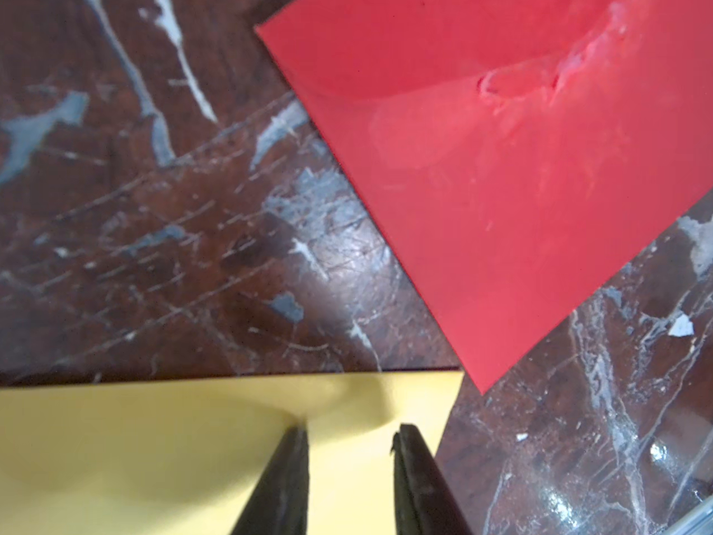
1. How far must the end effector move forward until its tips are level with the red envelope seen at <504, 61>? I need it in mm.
22
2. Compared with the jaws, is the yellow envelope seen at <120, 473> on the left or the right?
left
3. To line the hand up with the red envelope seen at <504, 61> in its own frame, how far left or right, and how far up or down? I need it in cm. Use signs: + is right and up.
[3.2, 8.2]
